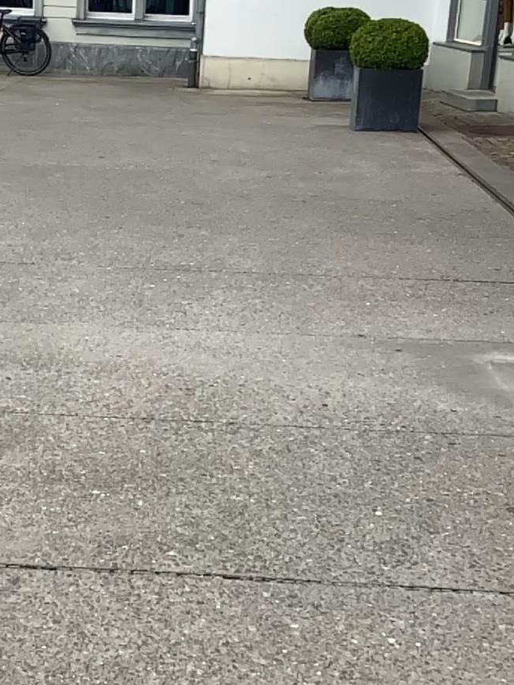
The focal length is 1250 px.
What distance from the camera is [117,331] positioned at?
4.89 metres

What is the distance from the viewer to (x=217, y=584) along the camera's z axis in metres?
3.00

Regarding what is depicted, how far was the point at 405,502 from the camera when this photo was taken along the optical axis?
355 centimetres

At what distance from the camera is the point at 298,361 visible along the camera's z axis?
4682 millimetres

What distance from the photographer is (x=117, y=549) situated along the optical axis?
3.15 meters

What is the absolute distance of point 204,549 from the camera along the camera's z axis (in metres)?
3.19
